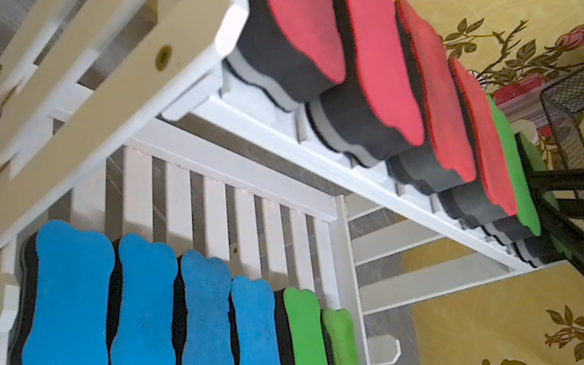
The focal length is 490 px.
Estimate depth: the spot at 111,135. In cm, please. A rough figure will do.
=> 14 cm
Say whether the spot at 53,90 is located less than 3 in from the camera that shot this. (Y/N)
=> N
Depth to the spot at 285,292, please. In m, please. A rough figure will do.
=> 0.32 m
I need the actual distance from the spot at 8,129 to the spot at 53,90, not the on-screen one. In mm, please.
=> 46 mm
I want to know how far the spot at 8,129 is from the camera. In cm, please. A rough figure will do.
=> 20 cm
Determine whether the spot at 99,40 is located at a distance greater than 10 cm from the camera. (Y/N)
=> Y
